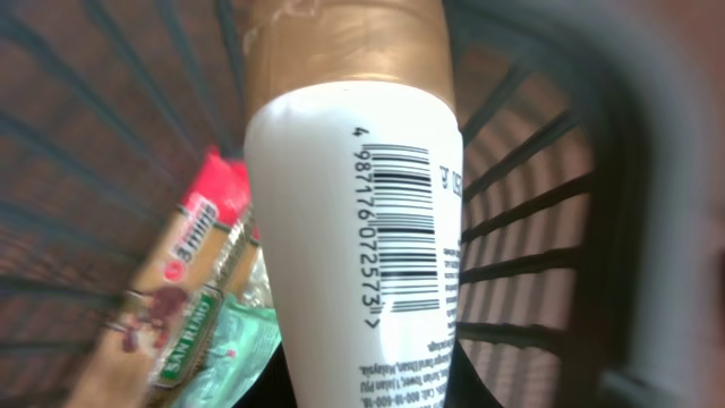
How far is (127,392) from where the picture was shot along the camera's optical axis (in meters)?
0.275

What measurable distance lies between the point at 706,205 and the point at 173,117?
310mm

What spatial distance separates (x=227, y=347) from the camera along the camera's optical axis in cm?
29.3

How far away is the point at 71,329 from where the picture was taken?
26.0cm

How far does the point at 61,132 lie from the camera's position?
0.651 feet

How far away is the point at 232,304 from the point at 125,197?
11.7cm

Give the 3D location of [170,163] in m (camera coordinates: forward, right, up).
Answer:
(0.296, -0.157, 0.034)

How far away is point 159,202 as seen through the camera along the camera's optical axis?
0.300m

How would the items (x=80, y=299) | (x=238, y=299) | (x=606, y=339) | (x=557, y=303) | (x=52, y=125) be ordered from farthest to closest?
(x=238, y=299)
(x=80, y=299)
(x=52, y=125)
(x=557, y=303)
(x=606, y=339)

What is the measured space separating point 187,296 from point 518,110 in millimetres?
279

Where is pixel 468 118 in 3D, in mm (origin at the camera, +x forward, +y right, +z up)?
(228, 65, 54)

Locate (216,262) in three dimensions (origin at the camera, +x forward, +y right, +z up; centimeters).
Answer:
(31.2, -12.5, -4.9)

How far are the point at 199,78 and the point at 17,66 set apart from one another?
0.376ft

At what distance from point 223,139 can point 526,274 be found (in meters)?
0.280

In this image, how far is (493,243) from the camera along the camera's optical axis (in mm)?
233

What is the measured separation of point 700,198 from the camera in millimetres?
126

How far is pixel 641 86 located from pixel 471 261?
14.4 centimetres

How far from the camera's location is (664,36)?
141 millimetres

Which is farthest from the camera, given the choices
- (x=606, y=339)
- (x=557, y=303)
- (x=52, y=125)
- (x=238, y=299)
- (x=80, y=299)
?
(x=238, y=299)

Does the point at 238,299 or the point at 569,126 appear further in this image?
the point at 238,299

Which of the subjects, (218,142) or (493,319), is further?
(218,142)

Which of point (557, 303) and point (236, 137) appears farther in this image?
point (236, 137)

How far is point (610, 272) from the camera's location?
0.136 meters
